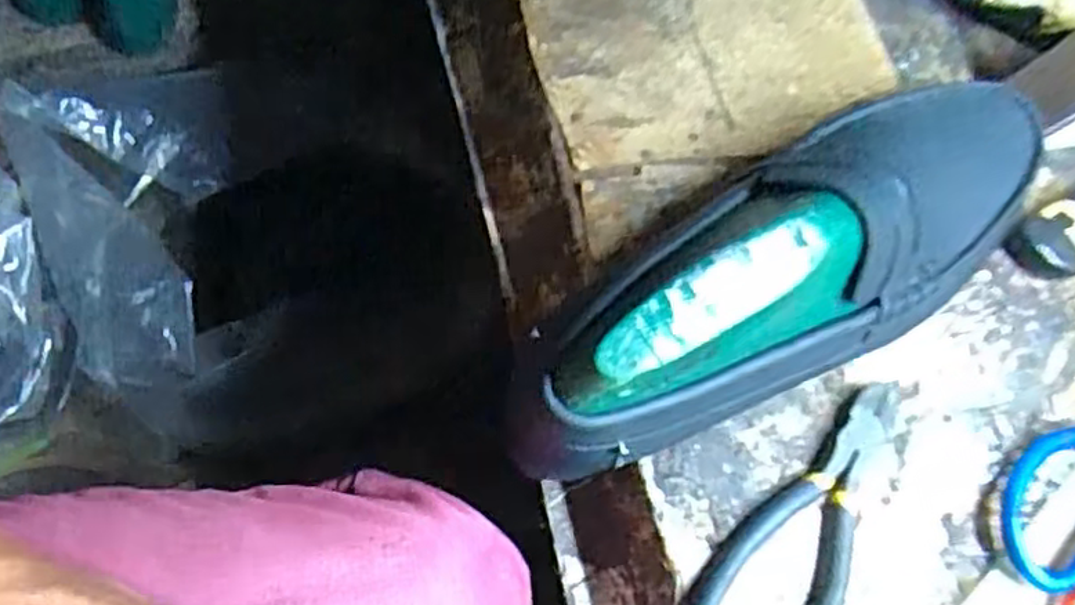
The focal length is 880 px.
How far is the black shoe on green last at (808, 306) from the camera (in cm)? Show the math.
Edges: (512, 444), (1040, 120)
Physical size ≈ 25.4 cm
Size in the image = √((1040 − 512)² + (444 − 120)²) = 619 px
Distance = focal length × physical size / size in the image = 880 × 25.4 / 619 = 36.1 cm
